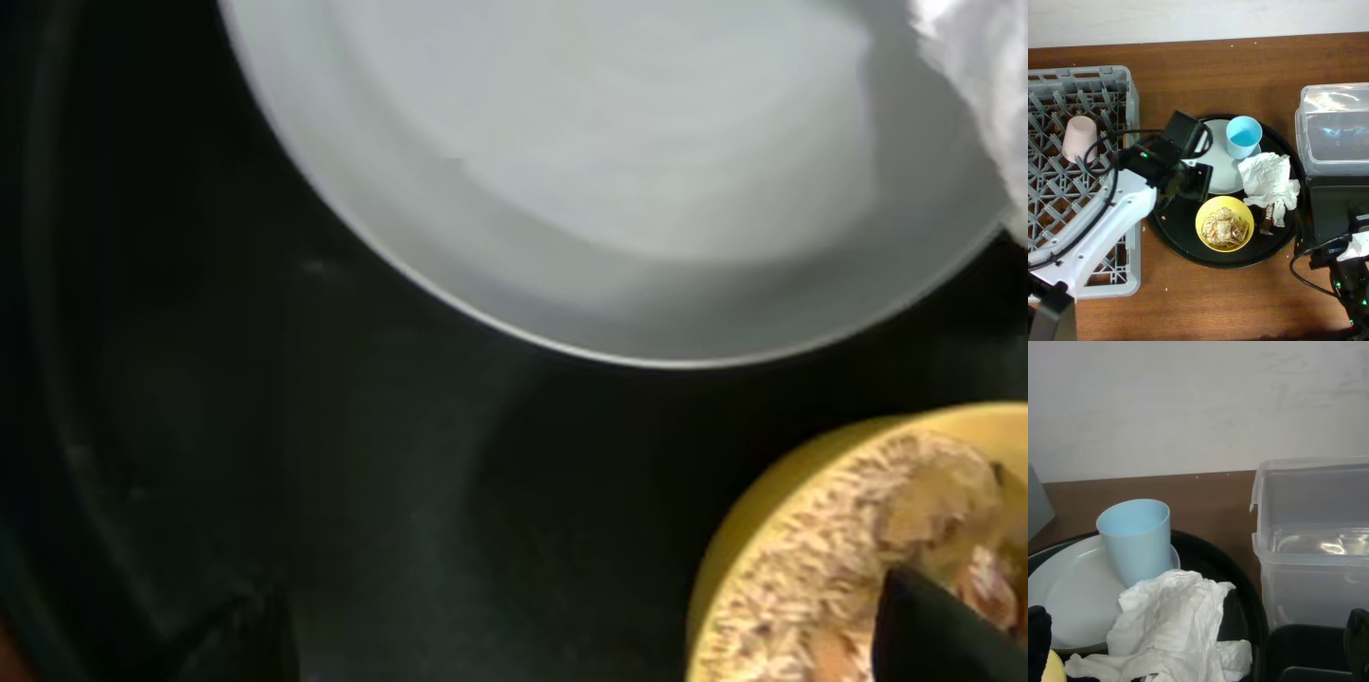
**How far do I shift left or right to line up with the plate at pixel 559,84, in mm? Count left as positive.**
+6

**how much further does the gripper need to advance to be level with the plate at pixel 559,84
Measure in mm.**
130

